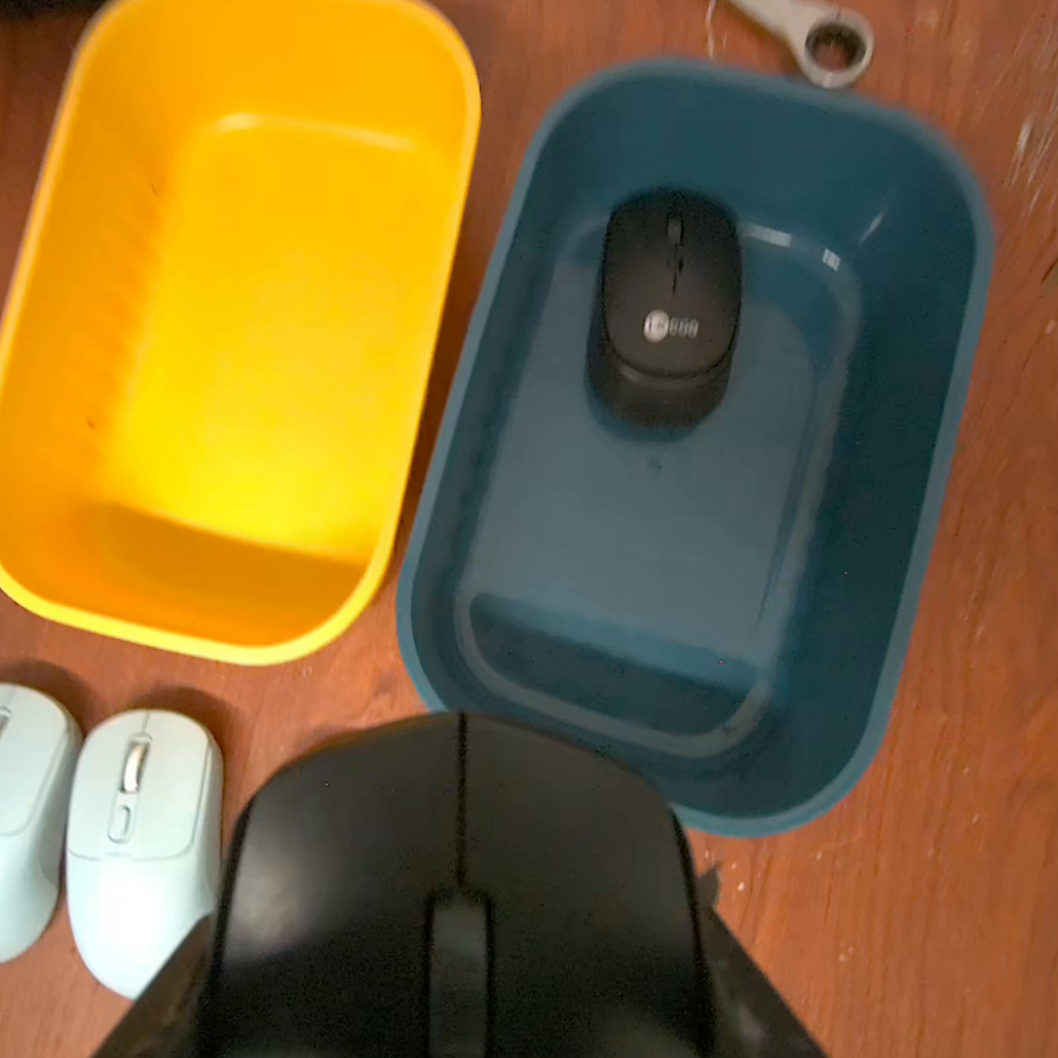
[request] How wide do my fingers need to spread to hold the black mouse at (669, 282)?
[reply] 5.5 cm
